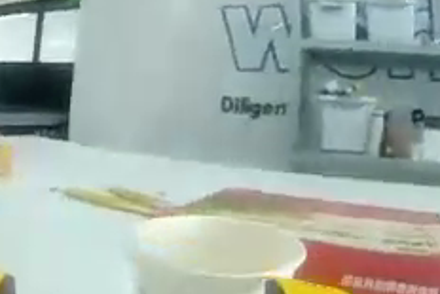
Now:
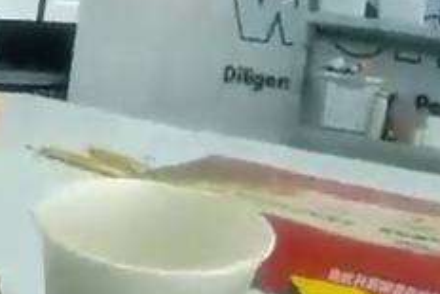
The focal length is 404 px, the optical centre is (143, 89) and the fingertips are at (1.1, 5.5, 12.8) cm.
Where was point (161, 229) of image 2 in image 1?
[227, 247]
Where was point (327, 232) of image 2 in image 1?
[338, 245]
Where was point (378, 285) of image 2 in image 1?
[383, 285]
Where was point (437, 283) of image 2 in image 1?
[433, 279]
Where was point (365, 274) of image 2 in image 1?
[371, 277]
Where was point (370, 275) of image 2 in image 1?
[376, 278]
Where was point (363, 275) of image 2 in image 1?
[370, 278]
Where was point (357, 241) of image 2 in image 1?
[363, 251]
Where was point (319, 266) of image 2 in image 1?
[334, 274]
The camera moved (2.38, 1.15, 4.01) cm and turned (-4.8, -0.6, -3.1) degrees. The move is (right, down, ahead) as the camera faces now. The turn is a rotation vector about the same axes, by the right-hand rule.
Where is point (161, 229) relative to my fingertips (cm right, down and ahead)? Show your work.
In image 1: (227, 247)
Lens distortion: too large to triangulate
Depth by eye: about 12.2 cm
Right of the camera: about 0.6 cm
Down from the camera: about 4.4 cm
From the fingertips = (right, down, depth) - fingertips = (0.6, 4.4, 12.2) - (1.1, 5.5, 12.8) = (-0.5, -1.1, -0.6) cm
Would closing now pinch that exact spot? maybe
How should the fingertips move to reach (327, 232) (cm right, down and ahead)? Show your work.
In image 1: (338, 245)
Lens distortion: too large to triangulate
Depth by eye: about 19.2 cm
Right of the camera: about 9.9 cm
Down from the camera: about 7.7 cm
From the fingertips = (right, down, depth) - fingertips = (9.9, 7.7, 19.2) - (1.1, 5.5, 12.8) = (8.8, 2.2, 6.4) cm
Would closing now pinch that exact spot? no
